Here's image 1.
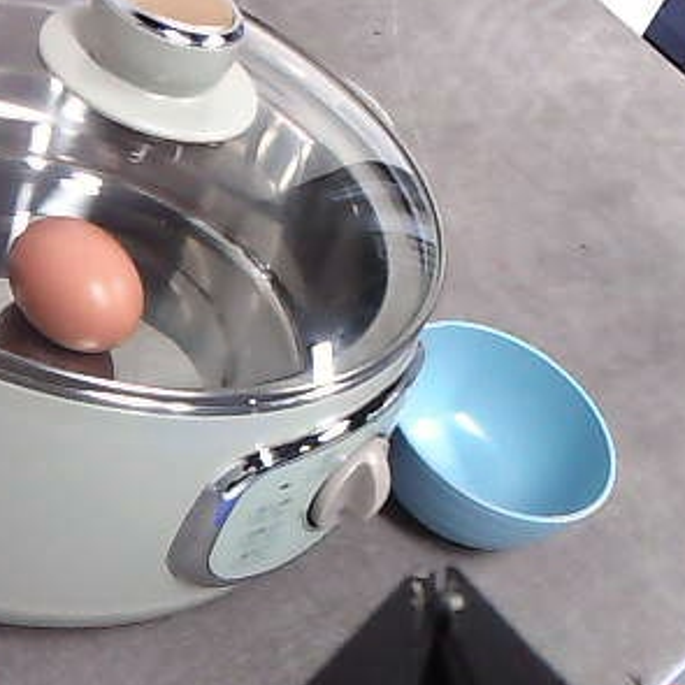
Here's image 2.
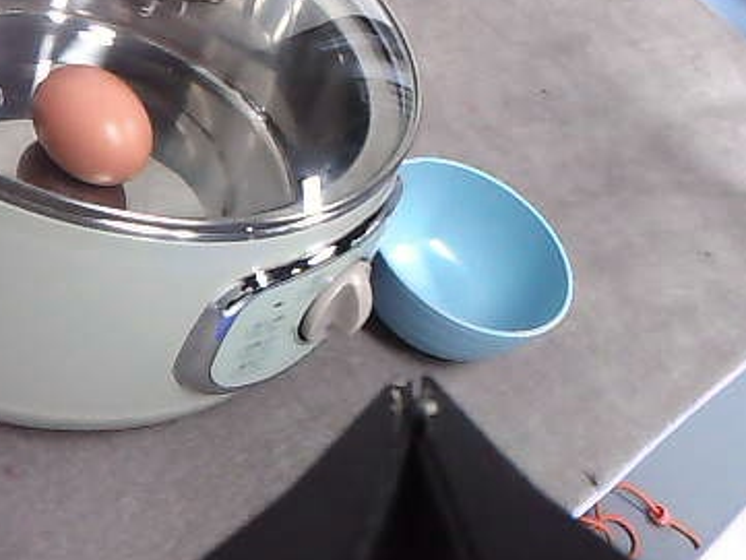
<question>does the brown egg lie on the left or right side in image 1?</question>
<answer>Left</answer>
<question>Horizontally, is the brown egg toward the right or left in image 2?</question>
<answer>Left</answer>
